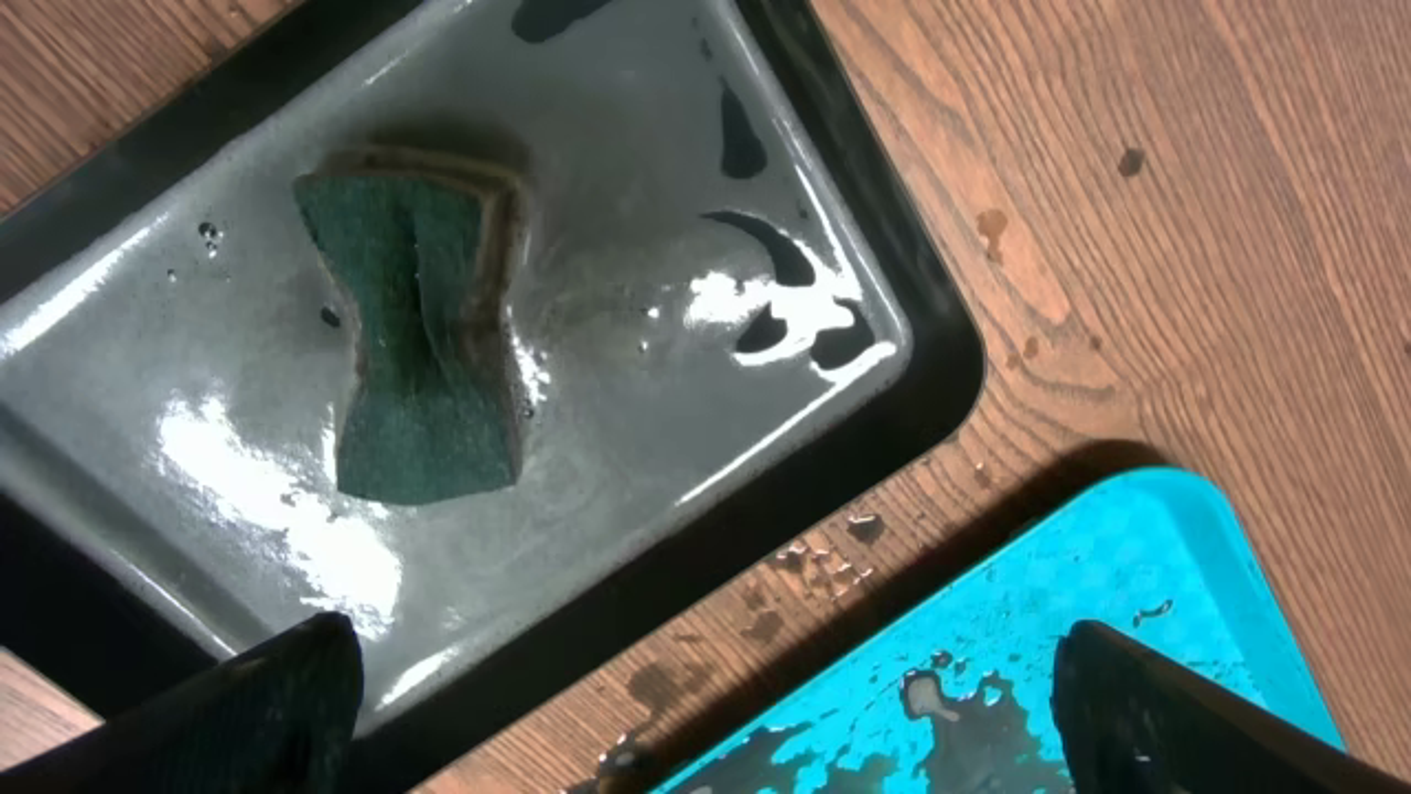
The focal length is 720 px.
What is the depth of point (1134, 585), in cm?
29.7
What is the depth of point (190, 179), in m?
0.193
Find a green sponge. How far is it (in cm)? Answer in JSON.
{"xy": [404, 228], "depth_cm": 17.9}
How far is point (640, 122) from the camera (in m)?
0.208
